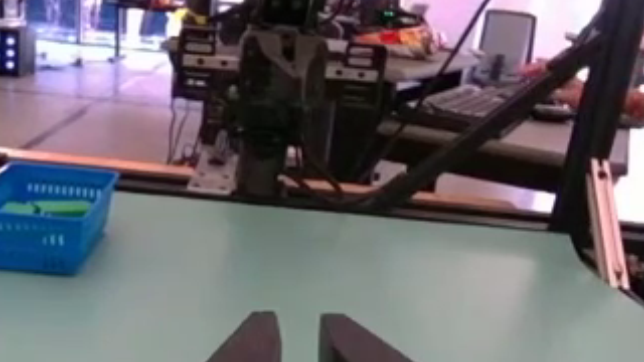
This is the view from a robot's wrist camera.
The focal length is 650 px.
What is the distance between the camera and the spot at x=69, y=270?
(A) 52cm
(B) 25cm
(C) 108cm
(A) 52cm
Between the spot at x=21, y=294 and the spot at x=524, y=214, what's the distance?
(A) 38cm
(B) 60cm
(B) 60cm
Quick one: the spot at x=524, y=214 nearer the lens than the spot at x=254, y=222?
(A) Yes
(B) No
(B) No
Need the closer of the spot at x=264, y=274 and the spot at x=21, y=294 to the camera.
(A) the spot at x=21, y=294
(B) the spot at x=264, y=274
(A) the spot at x=21, y=294
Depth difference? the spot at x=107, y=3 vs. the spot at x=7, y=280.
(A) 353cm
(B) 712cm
(A) 353cm
